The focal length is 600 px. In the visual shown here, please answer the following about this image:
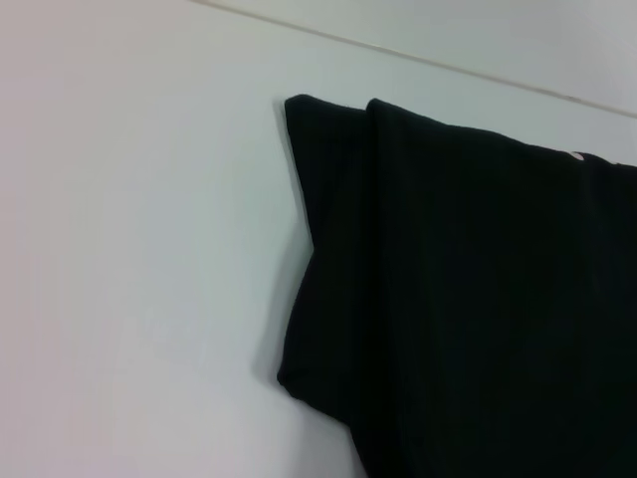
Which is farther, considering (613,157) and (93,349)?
(613,157)

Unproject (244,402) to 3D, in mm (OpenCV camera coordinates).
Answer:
(-24, 57, 216)

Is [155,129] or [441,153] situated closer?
[155,129]

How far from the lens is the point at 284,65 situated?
33.6cm

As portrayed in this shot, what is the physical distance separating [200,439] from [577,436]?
0.165m

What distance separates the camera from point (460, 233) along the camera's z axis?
0.971 ft

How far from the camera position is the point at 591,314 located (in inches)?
11.92

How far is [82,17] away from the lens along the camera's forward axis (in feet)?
0.943

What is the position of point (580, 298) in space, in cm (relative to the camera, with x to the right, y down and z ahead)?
(13.4, 2.8, 30.5)

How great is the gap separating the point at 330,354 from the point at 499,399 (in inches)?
3.09

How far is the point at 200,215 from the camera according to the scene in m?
0.254

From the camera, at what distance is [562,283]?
1.004 ft

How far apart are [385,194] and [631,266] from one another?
0.165 m

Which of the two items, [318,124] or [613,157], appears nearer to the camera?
[318,124]

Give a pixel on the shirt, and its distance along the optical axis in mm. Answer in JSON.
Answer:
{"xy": [447, 299], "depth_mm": 268}

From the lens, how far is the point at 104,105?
26.4 centimetres

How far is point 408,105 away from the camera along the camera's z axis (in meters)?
0.369

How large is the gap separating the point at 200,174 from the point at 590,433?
8.09 inches
